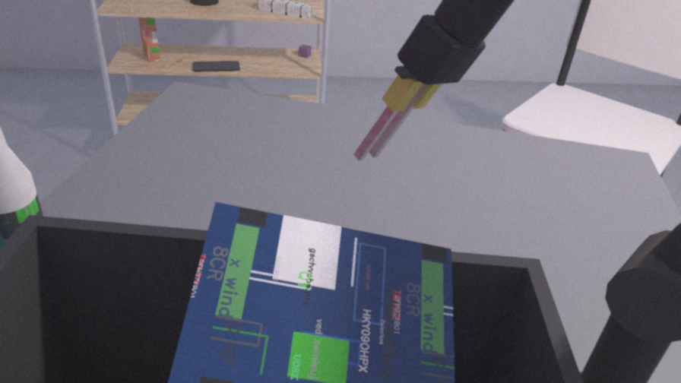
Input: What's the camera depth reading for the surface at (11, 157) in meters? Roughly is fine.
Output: ~0.60 m
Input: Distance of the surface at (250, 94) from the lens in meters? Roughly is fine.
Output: ~1.14 m
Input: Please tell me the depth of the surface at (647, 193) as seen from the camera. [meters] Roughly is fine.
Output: ~0.94 m
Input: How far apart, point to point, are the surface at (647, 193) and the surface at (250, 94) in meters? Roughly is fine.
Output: ~0.75 m
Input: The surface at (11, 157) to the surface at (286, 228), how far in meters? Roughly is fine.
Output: ~0.41 m
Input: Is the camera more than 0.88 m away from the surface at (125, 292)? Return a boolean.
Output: false
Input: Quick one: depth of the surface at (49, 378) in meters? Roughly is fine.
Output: ~0.47 m
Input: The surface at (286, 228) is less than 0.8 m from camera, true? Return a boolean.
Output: true
